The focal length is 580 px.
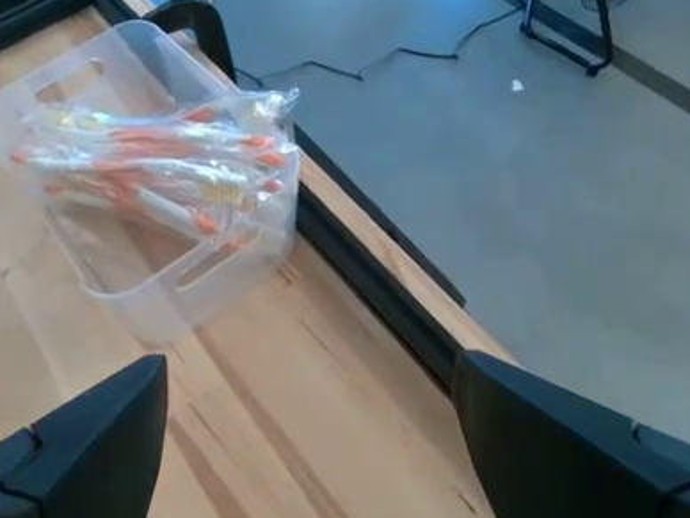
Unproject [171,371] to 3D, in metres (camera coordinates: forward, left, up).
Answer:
(0.339, 0.106, -0.068)

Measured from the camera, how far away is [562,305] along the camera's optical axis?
52.52 inches

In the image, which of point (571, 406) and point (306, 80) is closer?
point (571, 406)

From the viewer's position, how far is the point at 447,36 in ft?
5.92

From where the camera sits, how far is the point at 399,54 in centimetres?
176.9

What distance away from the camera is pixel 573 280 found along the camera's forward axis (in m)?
1.36

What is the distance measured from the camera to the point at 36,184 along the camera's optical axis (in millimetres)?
367

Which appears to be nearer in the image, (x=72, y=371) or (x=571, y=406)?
(x=571, y=406)

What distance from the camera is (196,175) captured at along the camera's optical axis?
29.3 centimetres

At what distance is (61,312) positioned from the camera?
1.182ft

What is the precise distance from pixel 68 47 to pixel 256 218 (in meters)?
0.33

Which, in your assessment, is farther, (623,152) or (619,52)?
(619,52)

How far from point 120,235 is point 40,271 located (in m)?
0.06

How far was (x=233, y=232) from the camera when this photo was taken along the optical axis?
29.9 centimetres

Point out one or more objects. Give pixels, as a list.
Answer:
- clear bin [153, 178]

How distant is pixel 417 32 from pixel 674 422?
1.25 metres

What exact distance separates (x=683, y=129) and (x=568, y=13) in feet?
1.64

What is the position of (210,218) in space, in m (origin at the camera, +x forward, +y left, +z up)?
(0.290, 0.069, 0.021)
